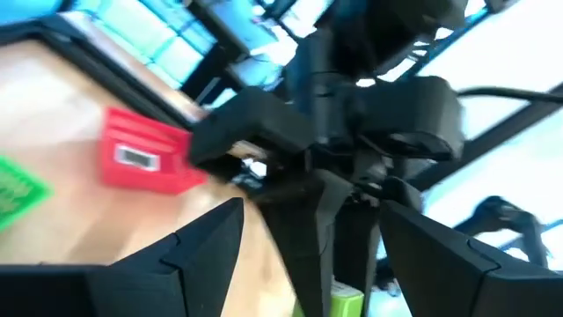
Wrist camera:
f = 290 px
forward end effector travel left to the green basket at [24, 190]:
15.0 centimeters
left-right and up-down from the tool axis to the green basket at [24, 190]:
Left: 26.3 centimeters / down: 6.5 centimeters
